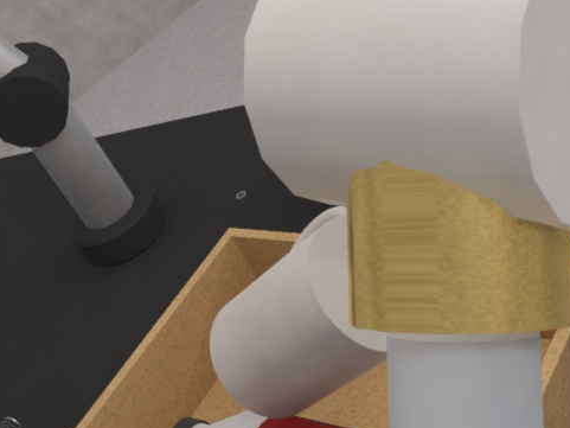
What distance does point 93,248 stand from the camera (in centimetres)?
94.2

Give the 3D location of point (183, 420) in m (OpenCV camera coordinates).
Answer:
(-0.068, 0.137, 0.681)

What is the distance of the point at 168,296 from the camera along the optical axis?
881mm

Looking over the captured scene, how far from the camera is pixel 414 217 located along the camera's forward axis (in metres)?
0.26

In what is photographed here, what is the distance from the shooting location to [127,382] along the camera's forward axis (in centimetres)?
70.0

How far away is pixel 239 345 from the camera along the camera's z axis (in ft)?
1.94

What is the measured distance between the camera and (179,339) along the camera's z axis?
0.74 m

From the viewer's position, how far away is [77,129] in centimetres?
90.3

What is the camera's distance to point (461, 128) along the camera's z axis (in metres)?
0.24

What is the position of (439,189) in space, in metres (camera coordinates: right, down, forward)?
(0.039, -0.006, 0.255)

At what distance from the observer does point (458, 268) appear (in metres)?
0.25

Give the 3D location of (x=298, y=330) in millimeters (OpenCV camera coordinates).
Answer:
(7, 62, 550)
